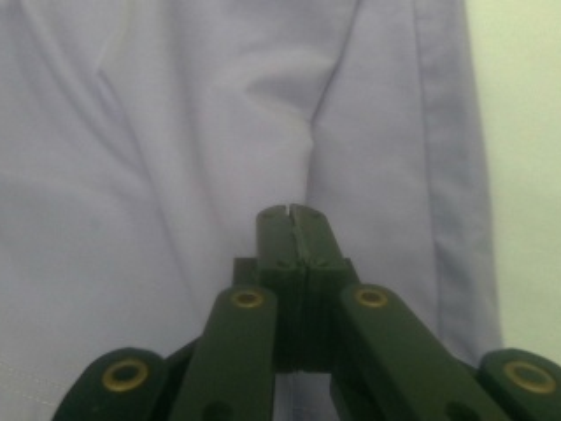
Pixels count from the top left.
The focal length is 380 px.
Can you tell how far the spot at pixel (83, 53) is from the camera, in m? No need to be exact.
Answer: The spot at pixel (83, 53) sits about 0.15 m away.
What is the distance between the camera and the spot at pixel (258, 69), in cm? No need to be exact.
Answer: It's 14 cm away.
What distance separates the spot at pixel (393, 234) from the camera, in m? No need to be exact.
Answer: 0.14 m.
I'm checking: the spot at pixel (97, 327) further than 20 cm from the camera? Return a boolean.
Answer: false
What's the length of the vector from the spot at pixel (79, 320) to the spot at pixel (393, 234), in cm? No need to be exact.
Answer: They're about 11 cm apart.
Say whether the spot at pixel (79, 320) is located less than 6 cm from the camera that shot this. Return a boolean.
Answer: false
